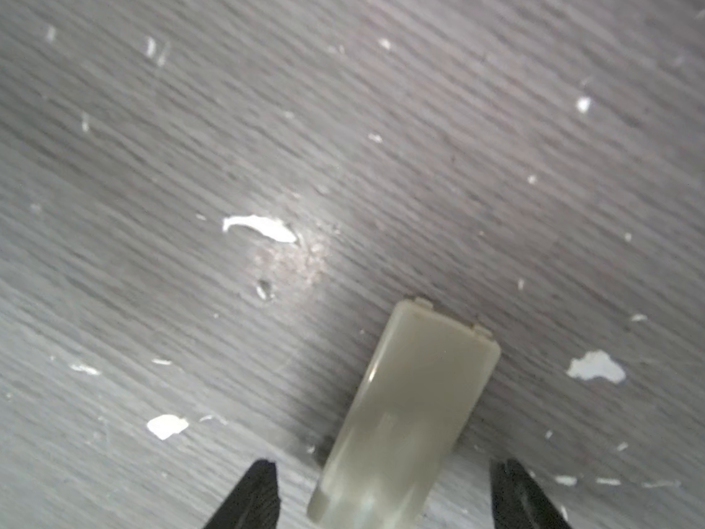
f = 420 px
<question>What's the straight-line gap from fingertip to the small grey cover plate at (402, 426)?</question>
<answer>about 1.4 cm</answer>
